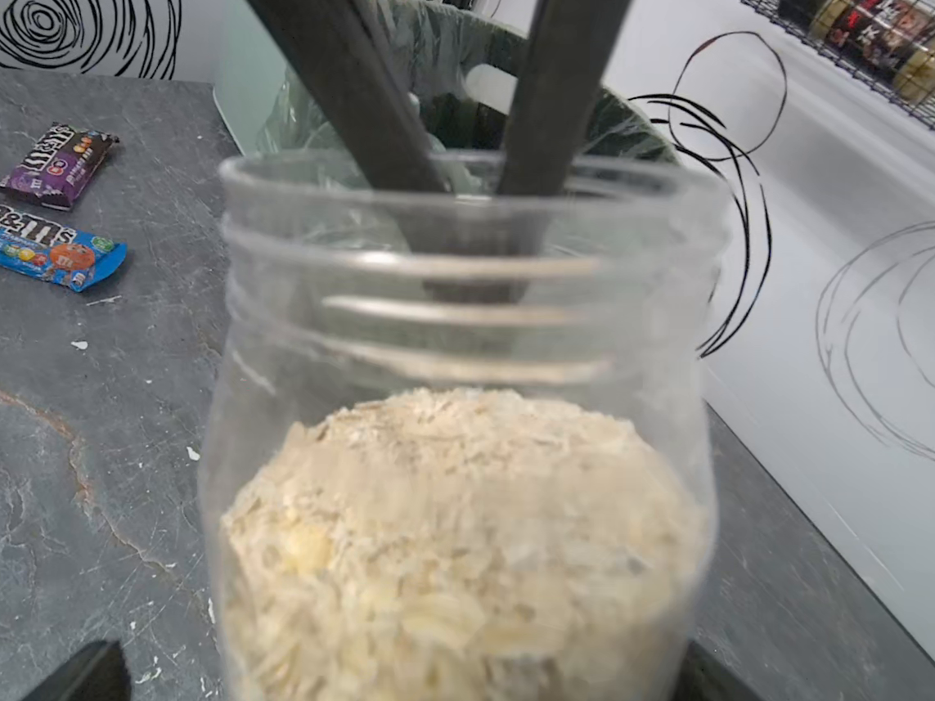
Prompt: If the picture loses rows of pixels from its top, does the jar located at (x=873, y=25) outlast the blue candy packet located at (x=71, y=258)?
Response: No.

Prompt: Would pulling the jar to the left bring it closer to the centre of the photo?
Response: Yes.

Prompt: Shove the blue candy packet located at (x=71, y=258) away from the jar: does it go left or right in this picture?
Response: Left.

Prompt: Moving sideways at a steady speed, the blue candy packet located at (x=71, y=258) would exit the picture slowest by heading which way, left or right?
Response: Right.

